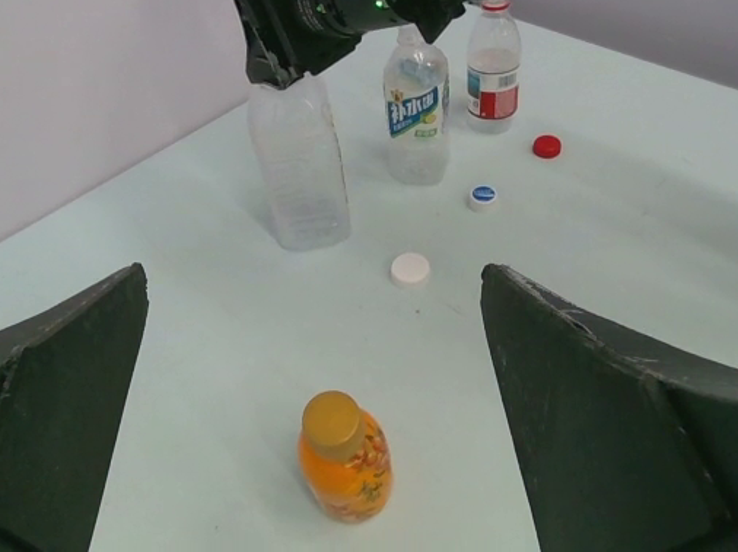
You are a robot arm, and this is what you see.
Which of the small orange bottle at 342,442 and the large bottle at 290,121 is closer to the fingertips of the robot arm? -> the small orange bottle
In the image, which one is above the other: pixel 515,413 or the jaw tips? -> the jaw tips
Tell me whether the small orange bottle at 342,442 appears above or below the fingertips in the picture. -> below
